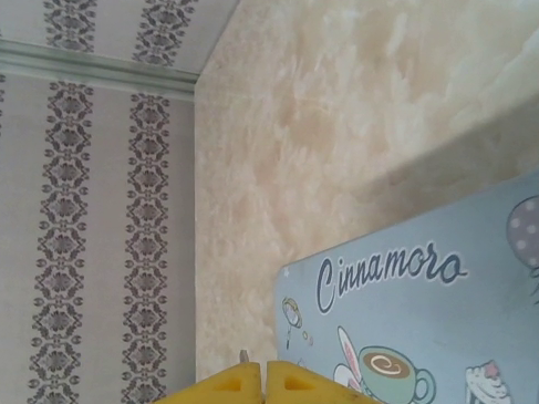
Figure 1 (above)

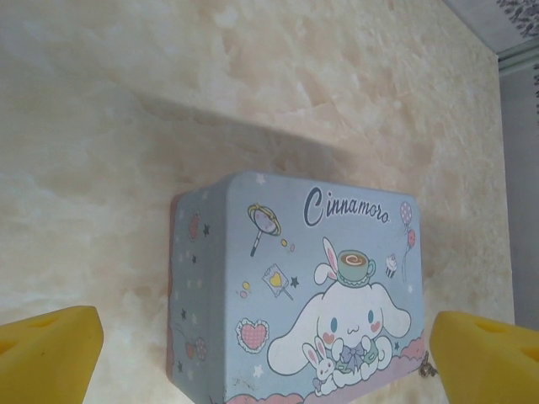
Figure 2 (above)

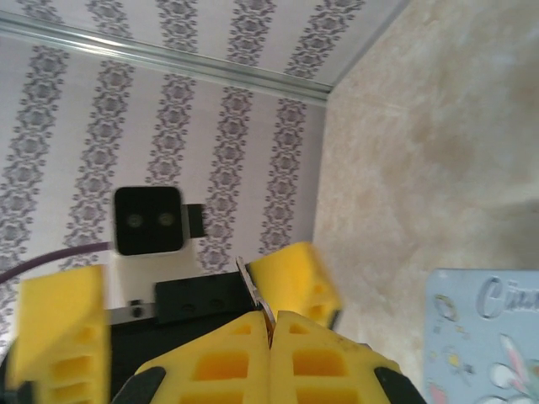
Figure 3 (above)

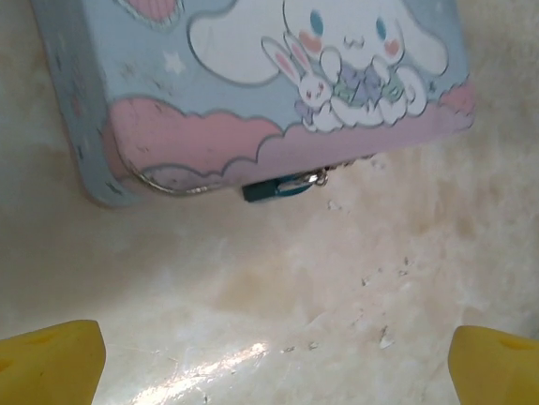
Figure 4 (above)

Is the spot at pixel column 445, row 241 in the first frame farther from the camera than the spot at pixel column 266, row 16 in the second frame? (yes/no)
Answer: no
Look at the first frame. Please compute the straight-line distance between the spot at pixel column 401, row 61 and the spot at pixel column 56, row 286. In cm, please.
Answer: approx. 61.3 centimeters
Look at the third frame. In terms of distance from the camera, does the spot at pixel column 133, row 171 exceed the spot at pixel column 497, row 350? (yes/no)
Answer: yes
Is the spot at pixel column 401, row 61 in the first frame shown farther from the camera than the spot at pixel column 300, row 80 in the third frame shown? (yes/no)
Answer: no
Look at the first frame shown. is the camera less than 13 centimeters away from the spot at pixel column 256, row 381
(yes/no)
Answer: yes
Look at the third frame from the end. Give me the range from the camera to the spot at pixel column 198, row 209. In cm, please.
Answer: approx. 18.0 centimeters
